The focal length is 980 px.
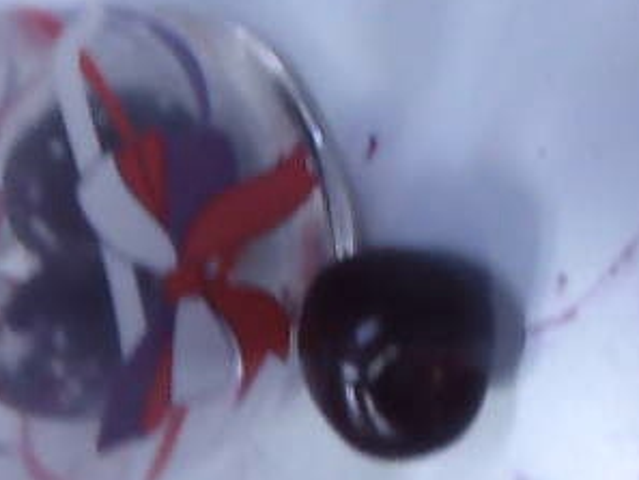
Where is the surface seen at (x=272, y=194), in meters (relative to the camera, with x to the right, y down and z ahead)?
(-0.007, -0.006, 0.139)

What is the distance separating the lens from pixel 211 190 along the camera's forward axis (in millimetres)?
131

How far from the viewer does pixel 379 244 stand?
15.0cm

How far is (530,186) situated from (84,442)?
0.214 ft

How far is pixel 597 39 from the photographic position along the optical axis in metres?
0.119

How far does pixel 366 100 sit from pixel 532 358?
0.045 m

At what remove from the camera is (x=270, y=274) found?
0.138m

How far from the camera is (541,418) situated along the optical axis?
138 millimetres

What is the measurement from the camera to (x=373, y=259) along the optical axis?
13.5 centimetres

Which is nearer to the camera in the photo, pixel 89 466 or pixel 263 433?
pixel 89 466

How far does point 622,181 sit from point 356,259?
38 mm

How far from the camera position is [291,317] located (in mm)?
142

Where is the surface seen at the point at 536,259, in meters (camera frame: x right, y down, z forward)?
(0.030, 0.003, 0.132)

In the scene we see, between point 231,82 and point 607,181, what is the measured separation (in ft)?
0.181

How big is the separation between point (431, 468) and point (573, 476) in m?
0.025

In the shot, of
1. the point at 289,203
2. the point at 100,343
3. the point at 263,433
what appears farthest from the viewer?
the point at 263,433

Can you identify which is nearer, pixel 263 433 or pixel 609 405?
pixel 609 405

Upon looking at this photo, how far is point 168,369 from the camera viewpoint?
12.7cm

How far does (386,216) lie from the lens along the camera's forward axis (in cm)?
14.8

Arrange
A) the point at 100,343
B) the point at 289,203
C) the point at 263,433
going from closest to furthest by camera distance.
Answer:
1. the point at 100,343
2. the point at 289,203
3. the point at 263,433

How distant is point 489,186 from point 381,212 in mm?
20

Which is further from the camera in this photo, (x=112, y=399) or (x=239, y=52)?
(x=239, y=52)

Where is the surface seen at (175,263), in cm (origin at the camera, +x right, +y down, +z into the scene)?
(-1.8, 0.3, 12.6)
